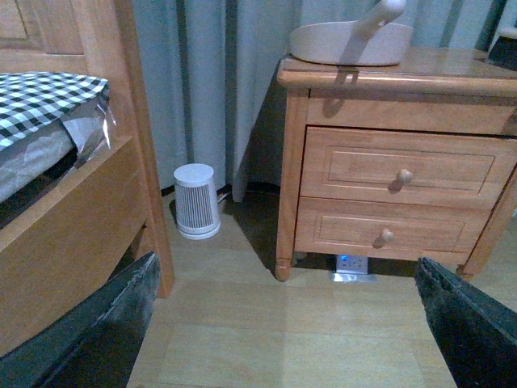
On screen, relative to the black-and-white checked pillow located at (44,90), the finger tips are lower.
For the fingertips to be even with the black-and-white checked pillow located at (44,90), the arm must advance 33.1 cm.
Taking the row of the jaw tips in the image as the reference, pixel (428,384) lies below it.
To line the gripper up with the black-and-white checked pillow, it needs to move 27.2 cm to the left.
